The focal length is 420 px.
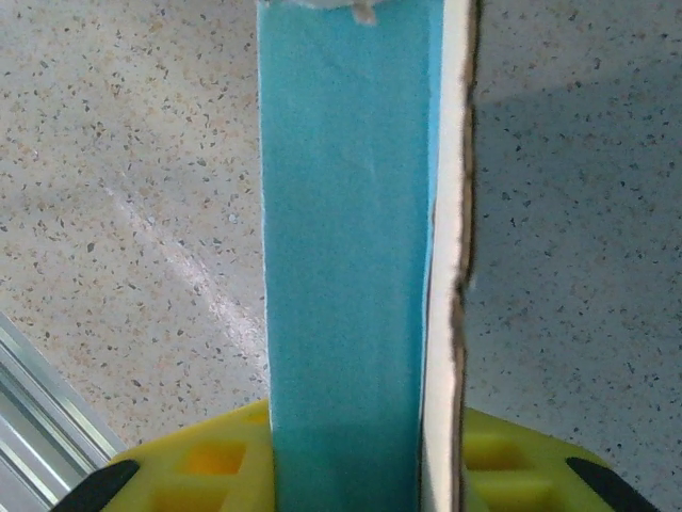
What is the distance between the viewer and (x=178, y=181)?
199 millimetres

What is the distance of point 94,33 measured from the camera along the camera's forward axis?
194mm

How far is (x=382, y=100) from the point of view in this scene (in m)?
0.062

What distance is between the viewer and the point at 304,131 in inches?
2.46

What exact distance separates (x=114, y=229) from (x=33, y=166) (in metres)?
0.052

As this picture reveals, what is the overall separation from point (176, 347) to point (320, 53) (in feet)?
0.607

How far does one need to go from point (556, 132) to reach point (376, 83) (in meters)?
0.149

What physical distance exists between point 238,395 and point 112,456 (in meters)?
0.081

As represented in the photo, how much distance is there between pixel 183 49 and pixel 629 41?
0.634 ft

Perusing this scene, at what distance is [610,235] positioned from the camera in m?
0.182

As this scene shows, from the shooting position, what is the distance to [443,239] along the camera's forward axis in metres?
0.064

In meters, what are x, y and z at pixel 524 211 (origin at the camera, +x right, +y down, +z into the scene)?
(0.081, -0.022, 0.184)

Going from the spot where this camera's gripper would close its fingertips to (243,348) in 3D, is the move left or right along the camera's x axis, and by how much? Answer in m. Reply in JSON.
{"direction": "left", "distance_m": 0.050}

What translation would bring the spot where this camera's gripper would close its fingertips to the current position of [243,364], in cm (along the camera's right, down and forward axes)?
(-5.1, 1.7, 11.4)

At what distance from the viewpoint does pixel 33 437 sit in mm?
224

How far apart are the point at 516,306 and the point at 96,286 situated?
0.675 feet

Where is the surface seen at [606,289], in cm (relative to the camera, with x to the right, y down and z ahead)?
(11.8, 1.3, 18.5)

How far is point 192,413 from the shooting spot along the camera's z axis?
0.214 metres

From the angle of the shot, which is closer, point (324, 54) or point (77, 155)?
point (324, 54)

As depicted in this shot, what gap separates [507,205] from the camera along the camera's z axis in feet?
0.606

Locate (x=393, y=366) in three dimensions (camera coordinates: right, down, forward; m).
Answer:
(0.008, 0.017, 0.068)

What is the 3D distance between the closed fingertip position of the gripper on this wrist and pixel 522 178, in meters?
0.138

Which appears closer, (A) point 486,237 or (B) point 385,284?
(B) point 385,284

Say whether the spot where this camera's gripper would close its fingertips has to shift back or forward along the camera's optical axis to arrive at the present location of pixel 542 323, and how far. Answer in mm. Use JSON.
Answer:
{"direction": "forward", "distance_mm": 97}

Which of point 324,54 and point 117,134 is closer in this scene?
point 324,54
